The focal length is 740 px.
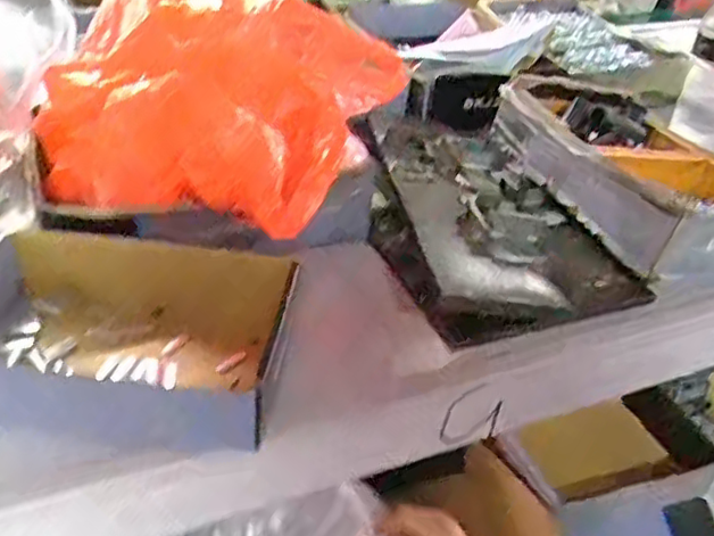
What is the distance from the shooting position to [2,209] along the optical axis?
0.545 m

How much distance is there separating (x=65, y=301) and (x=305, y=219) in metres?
0.177

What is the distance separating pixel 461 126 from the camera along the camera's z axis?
816 millimetres

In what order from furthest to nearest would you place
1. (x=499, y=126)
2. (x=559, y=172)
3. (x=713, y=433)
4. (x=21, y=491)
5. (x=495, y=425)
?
(x=713, y=433)
(x=499, y=126)
(x=559, y=172)
(x=495, y=425)
(x=21, y=491)

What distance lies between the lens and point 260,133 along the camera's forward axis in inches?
19.07

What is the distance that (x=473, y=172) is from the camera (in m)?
0.664

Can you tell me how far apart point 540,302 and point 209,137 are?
0.820 ft

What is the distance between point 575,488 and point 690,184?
1.416 feet

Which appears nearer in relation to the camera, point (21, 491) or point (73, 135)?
point (21, 491)

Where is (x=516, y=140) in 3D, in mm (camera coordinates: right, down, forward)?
(146, -116, 676)

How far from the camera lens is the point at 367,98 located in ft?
1.893

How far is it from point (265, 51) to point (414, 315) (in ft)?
0.725

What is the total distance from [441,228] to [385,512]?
0.211 meters

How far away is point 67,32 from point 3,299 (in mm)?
241

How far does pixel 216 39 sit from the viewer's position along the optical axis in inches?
21.05

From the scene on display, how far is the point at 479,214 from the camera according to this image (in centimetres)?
57.2

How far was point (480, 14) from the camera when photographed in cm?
102.1

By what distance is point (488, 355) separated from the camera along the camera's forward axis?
50.2 cm

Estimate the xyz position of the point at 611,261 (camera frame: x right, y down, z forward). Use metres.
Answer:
(0.195, -0.005, 0.570)

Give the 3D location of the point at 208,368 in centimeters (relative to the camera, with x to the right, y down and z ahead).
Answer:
(-9.5, 6.4, 47.3)

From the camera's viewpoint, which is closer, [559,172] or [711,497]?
[559,172]

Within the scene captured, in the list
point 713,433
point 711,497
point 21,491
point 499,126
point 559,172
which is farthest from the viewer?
point 713,433
